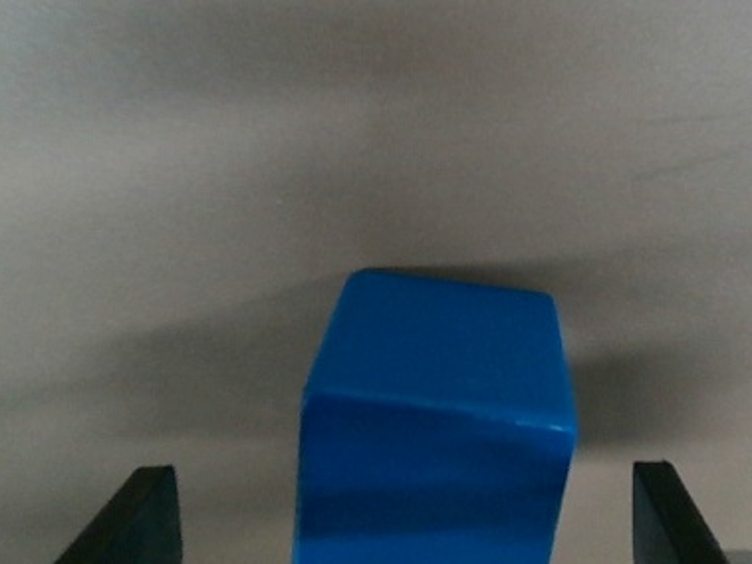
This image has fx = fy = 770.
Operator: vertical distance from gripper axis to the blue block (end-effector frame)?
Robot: 2.0 cm up
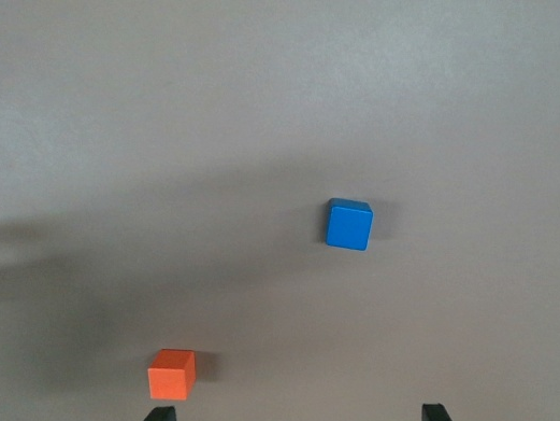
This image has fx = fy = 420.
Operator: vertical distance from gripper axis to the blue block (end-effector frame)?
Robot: 6.0 cm up
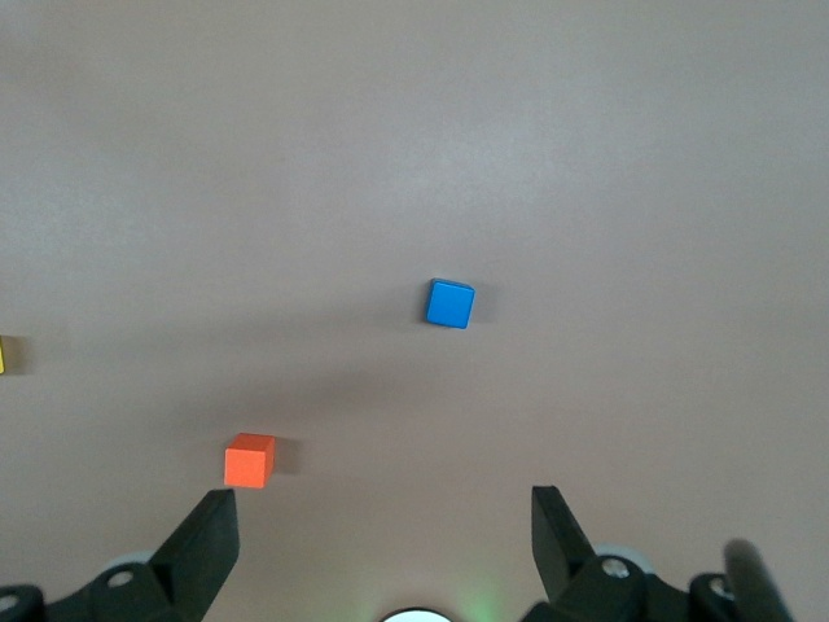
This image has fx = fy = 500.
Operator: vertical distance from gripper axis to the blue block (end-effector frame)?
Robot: 2.6 cm up
